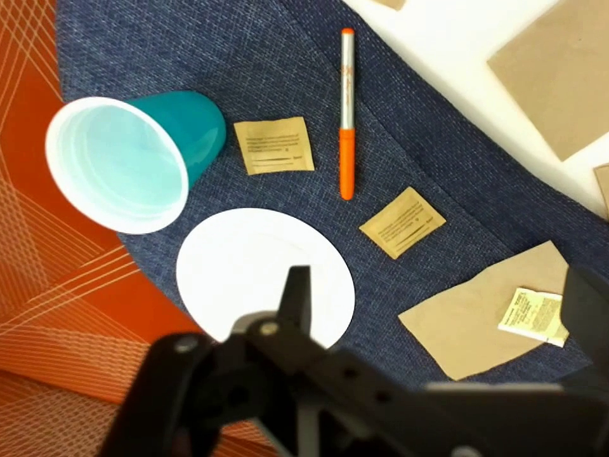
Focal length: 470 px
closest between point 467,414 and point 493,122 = point 467,414
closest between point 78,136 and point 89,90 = point 78,136
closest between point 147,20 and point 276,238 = point 147,20
